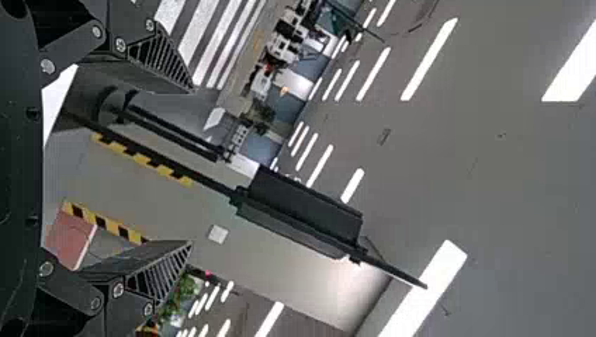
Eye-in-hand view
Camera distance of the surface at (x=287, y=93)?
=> It's roughly 1048.5cm from the lens.
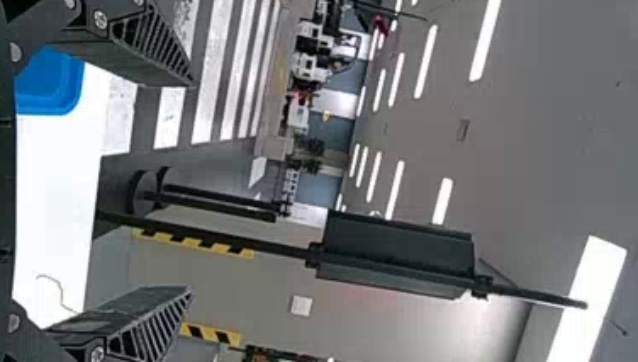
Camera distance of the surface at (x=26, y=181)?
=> It's roughly 37.1cm from the lens.
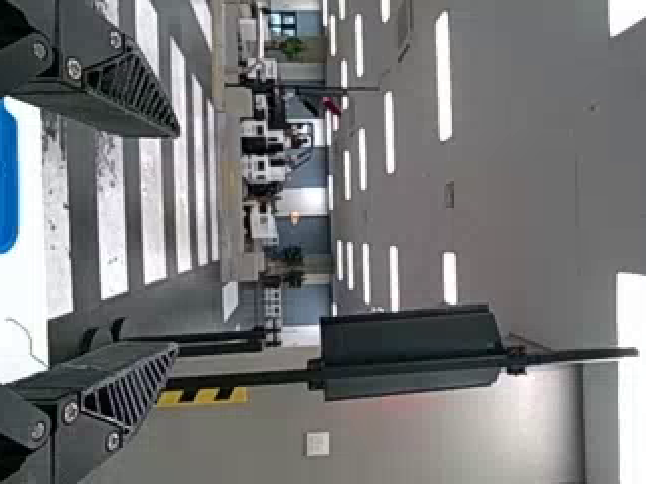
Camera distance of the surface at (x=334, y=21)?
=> It's roughly 988.7cm from the lens.
